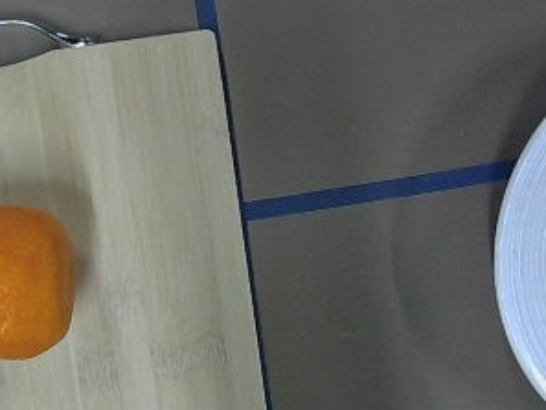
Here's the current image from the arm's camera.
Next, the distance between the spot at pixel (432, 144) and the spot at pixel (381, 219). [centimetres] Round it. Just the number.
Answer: 5
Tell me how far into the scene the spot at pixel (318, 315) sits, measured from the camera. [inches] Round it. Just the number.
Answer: 18
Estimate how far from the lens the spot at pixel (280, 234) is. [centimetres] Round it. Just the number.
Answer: 45
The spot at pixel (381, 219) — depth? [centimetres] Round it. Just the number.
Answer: 46
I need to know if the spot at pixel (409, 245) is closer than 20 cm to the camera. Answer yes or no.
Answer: no
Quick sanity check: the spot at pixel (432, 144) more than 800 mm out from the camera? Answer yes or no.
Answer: no
